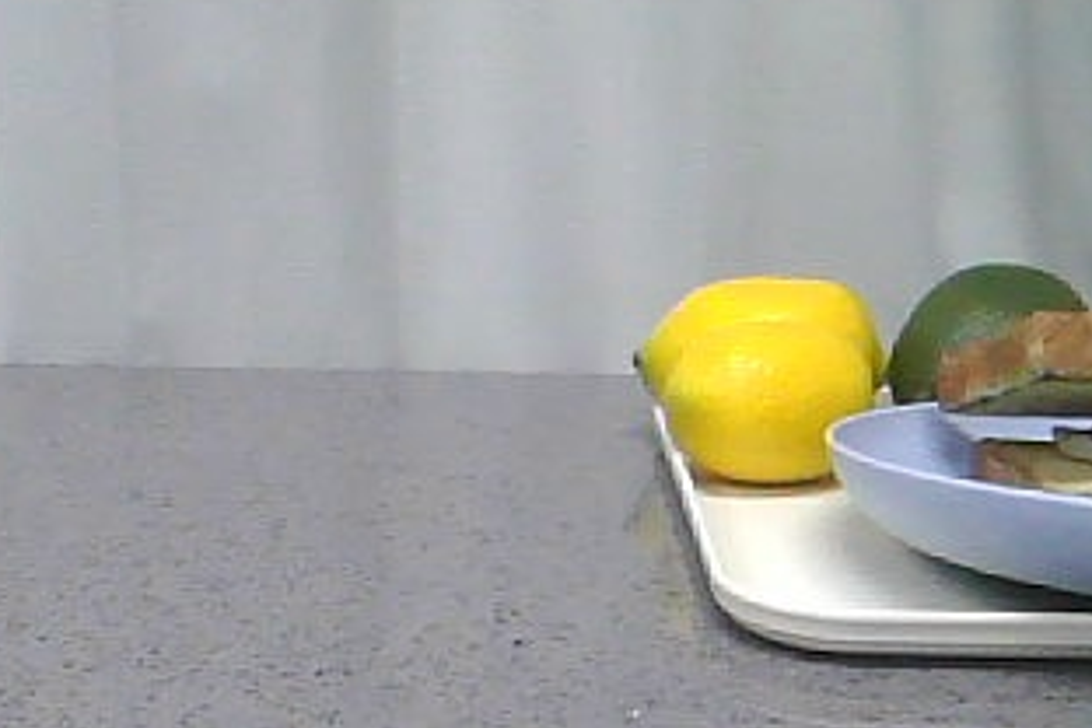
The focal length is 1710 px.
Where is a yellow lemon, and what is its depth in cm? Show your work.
Pixel: (754, 397)
Edges: (663, 400), (873, 400)
Span in pixels = 873 - 663 = 210 px
Real span ~ 7.0 cm
Distance = focal length * real span / span in pixels = 1710 * 7.0 / 210 = 57.0 cm
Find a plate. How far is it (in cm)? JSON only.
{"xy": [1041, 537], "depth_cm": 42.0}
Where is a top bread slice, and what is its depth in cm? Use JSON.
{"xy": [1055, 362], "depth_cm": 45.2}
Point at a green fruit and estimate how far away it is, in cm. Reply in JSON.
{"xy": [971, 306], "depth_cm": 61.9}
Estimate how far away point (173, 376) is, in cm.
77.4
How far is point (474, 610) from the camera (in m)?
0.484
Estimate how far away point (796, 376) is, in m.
0.571
